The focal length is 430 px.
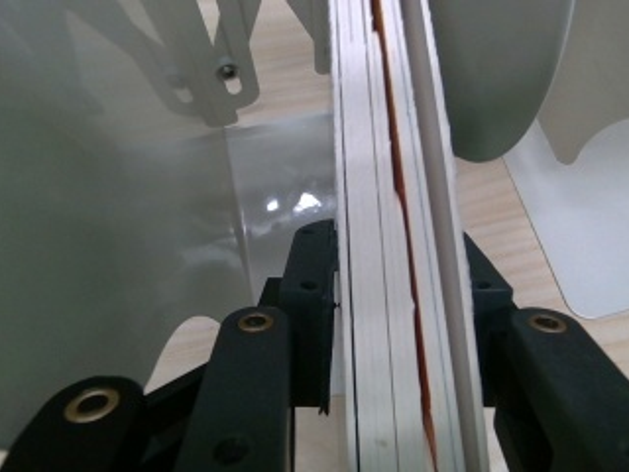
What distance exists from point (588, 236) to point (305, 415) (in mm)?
153

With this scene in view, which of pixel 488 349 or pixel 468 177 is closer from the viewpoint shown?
pixel 488 349

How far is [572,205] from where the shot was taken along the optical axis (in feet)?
0.654

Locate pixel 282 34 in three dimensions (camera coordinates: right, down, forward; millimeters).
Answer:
(-18, -114, 243)

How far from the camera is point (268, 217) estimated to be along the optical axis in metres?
0.204

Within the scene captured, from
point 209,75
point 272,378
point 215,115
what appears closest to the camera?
point 272,378

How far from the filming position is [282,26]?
0.245m

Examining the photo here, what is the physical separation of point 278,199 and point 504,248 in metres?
0.109

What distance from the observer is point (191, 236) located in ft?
0.659

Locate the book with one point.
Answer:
(388, 148)

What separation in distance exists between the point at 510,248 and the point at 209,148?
0.154 m

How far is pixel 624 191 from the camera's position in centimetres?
20.0

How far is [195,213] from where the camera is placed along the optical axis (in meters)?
0.205

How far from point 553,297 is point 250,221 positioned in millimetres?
143

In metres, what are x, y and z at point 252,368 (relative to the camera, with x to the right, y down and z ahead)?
(-0.009, 0.020, 0.064)

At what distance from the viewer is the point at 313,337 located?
7.9 centimetres

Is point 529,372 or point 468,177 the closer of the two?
point 529,372

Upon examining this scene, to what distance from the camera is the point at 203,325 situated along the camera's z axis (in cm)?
18.9
